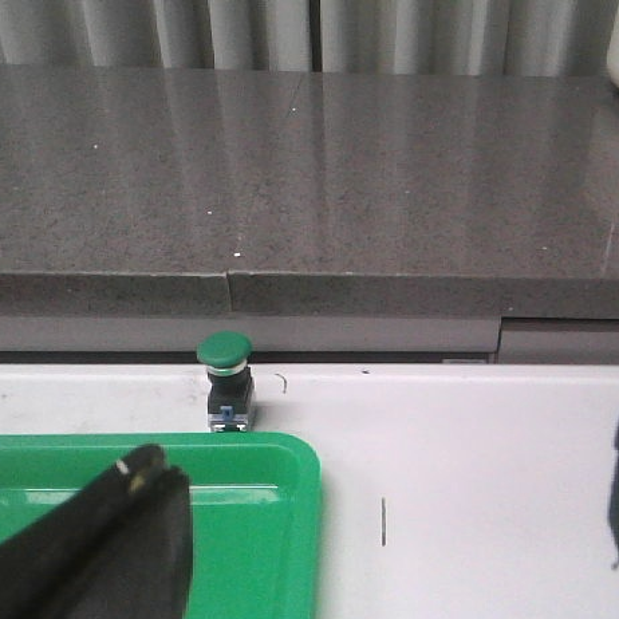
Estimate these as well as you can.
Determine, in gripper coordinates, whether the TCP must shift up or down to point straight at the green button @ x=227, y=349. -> down
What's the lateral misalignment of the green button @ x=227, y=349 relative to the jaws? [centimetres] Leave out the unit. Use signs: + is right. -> -11.6
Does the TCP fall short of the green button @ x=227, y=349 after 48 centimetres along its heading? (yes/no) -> No.
